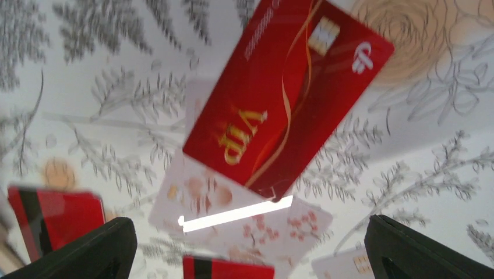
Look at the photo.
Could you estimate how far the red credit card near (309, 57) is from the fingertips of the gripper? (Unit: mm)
71
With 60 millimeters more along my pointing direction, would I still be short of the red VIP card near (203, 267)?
No
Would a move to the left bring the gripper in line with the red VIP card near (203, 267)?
Yes
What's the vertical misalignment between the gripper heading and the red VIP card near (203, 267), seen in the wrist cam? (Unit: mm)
58 down
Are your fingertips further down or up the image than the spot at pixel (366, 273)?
Up
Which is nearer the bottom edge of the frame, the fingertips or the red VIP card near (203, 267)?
The red VIP card near (203, 267)
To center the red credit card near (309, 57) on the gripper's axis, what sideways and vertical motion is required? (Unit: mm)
22 right, 59 up
